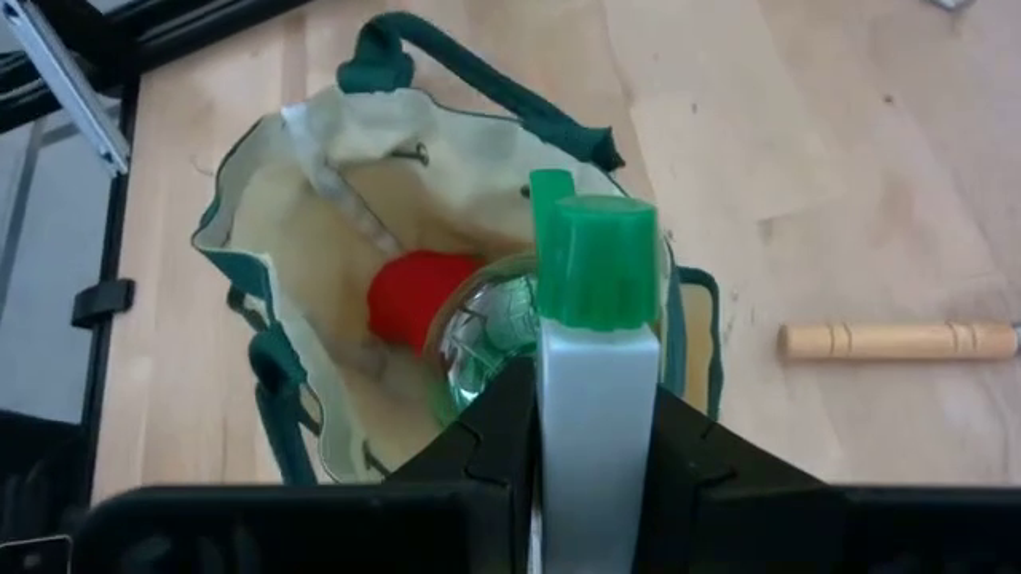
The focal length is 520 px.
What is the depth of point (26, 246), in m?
0.467
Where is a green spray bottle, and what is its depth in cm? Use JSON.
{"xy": [594, 295], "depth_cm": 7.0}
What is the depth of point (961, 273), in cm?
24.6
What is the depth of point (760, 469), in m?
0.061
